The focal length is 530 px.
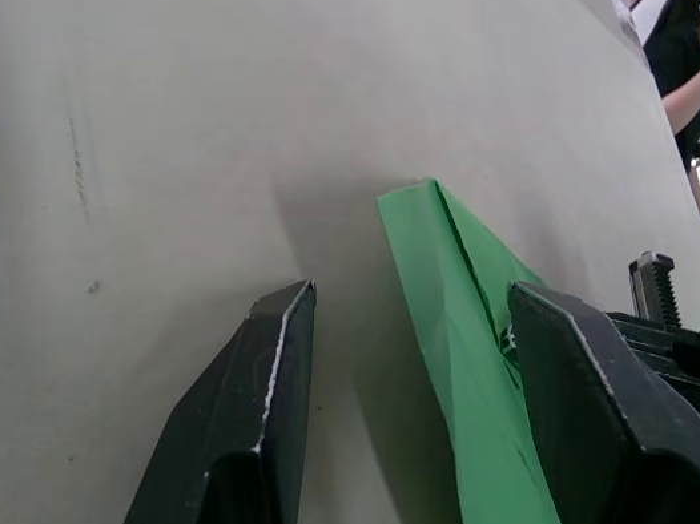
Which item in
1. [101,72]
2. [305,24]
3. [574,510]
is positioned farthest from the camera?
[305,24]

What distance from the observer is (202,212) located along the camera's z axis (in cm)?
10.0

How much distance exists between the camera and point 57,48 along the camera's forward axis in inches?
3.59

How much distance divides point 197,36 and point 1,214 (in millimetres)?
55

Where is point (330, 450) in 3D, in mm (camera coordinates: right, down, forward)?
(-4, 35, 98)

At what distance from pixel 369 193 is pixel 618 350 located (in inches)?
3.03

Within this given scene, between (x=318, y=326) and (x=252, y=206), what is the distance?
0.028 meters

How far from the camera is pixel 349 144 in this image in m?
0.134

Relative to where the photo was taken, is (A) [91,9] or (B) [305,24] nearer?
(A) [91,9]

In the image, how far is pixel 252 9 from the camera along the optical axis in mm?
124

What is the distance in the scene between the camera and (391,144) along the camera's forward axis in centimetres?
14.7

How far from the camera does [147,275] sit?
89 millimetres

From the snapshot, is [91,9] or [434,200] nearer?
[91,9]

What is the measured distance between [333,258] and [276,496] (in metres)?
0.061

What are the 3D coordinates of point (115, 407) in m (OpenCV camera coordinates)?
(-0.035, 0.022, 0.080)

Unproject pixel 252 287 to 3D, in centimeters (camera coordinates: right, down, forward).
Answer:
(-1.9, 0.5, 10.2)

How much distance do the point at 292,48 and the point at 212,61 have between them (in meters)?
0.027

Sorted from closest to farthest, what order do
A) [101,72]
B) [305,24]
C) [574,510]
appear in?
1. [574,510]
2. [101,72]
3. [305,24]

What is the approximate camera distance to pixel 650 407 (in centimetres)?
6.0

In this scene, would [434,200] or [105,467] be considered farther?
[434,200]

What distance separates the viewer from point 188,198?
0.325 feet

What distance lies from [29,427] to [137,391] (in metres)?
0.015

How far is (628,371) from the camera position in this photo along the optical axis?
6.5 cm
